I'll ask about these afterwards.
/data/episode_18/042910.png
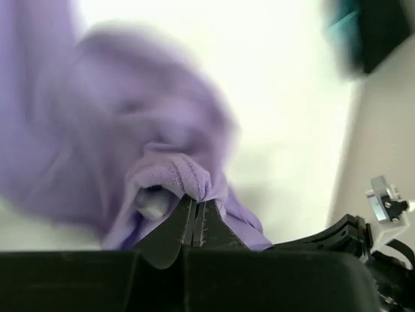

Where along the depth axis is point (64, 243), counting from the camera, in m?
0.287 m.
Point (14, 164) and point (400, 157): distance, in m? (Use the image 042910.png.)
0.790 m.
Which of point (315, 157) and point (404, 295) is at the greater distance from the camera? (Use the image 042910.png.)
Point (315, 157).
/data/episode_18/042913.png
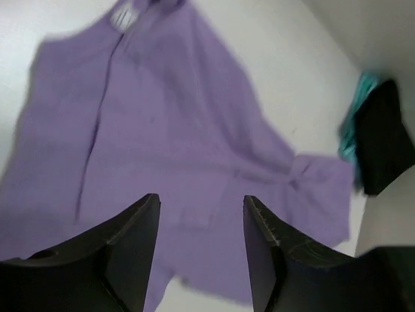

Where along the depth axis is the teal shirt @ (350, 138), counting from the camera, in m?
0.645 m.
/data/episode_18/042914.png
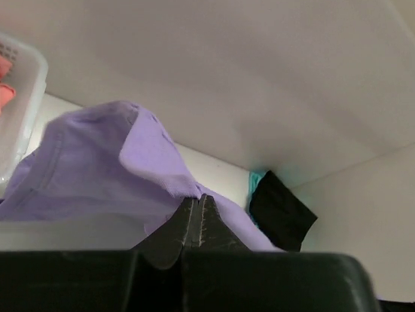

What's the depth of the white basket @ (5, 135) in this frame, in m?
0.533 m.
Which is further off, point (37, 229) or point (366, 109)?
Point (366, 109).
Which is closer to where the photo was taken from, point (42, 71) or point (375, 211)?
Point (42, 71).
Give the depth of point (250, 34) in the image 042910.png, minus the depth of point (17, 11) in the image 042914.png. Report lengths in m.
-0.070 m.
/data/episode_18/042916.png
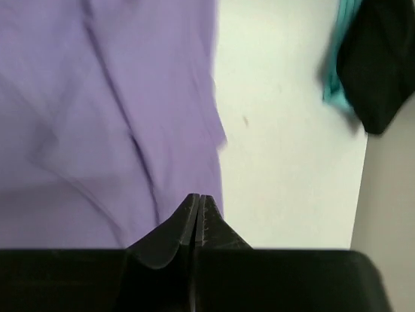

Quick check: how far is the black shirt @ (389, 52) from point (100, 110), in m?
0.448 m.
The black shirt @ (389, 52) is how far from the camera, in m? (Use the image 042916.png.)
0.461 m.
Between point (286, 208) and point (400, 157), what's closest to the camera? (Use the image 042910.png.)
Point (286, 208).
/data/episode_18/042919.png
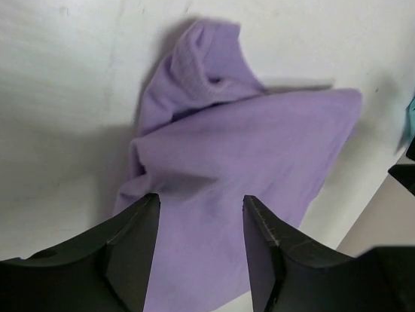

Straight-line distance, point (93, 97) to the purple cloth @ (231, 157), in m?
0.089 m.
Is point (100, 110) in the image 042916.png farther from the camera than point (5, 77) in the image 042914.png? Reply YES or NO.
NO.
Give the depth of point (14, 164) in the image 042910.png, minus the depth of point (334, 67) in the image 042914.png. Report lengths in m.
-0.337 m.
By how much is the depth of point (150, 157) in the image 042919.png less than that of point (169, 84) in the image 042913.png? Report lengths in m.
0.196 m.
